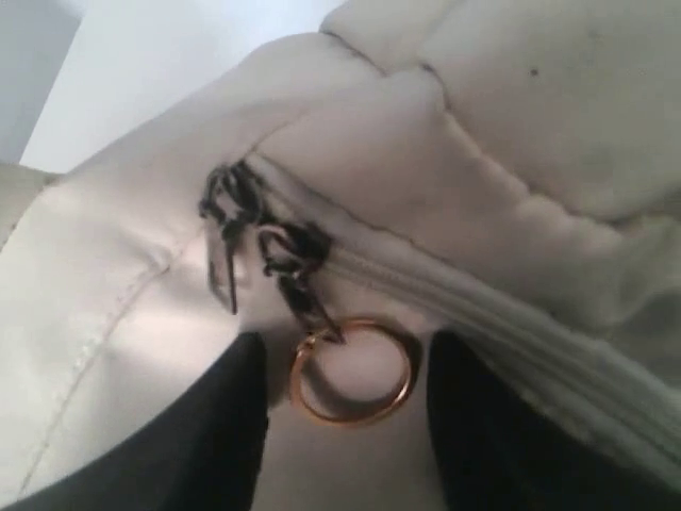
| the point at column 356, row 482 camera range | 4.4 inches |
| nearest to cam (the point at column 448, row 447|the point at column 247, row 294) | the point at column 448, row 447 |
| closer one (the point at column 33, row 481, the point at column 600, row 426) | the point at column 600, row 426 |
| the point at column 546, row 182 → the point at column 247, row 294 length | 2.8 inches |
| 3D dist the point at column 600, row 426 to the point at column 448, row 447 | 1.1 inches |
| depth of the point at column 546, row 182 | 4.3 inches |
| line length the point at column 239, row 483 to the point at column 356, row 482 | 1.2 inches |
